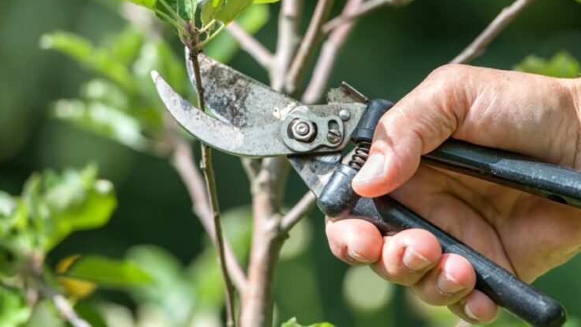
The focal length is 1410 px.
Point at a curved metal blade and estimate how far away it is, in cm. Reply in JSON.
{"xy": [220, 128], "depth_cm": 57.1}
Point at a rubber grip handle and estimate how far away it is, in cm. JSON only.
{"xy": [528, 175], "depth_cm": 57.9}
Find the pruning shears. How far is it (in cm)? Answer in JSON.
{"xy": [332, 169], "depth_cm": 60.3}
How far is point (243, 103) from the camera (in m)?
0.599
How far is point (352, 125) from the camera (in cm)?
60.4
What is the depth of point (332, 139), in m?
0.602
